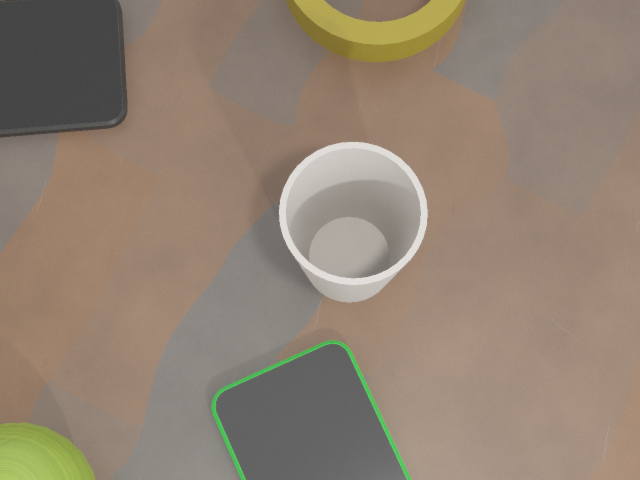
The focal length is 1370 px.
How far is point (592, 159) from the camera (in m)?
0.713
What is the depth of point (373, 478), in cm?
66.4
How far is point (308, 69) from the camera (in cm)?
72.5
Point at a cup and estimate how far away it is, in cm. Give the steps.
Position in the image: (352, 218)
Edge pixels: (301, 265), (404, 162)
Span in pixels = sqrt((404 - 301)**2 + (265 - 162)**2) = 146 px
Real span ~ 6.8 cm
Distance from the camera = focal length * real span / span in pixels = 1370 * 6.8 / 146 = 63.8 cm
